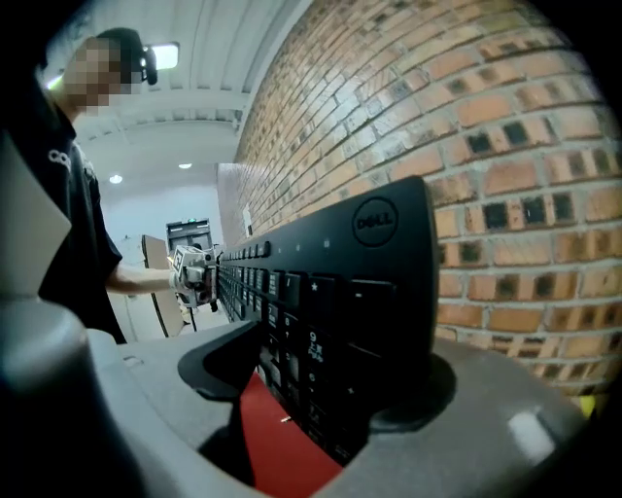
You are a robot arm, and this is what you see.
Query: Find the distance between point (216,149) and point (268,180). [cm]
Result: approximately 138.1 centimeters
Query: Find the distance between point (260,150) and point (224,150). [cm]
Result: approximately 113.3 centimeters
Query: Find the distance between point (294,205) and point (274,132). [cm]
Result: approximately 47.5 centimeters
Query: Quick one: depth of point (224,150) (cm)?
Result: approximately 147.7 centimeters
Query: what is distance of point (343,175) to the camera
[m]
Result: approximately 0.395 meters
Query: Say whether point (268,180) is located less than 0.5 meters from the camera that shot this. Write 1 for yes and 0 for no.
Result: 0
